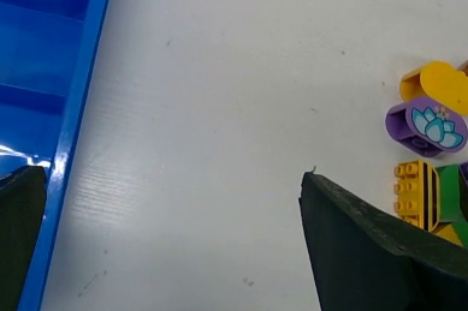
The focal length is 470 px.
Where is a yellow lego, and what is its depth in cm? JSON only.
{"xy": [418, 186], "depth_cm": 39.6}
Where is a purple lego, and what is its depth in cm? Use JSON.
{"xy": [422, 124], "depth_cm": 40.6}
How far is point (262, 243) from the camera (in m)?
0.392
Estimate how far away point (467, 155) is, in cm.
44.5
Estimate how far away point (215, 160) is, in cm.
39.8
